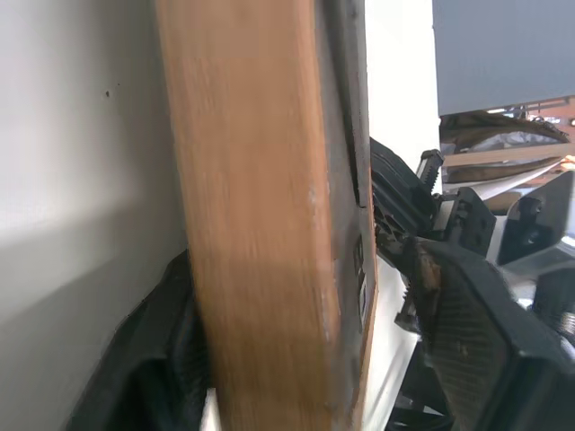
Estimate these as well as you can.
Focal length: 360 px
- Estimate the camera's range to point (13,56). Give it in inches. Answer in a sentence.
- Point (13,56) sits 2.5 inches from the camera.
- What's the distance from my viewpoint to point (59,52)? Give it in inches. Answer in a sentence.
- The distance between the lens and point (59,52) is 2.7 inches.
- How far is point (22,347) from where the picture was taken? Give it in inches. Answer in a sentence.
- Relative to the camera, point (22,347) sits at a depth of 2.5 inches.
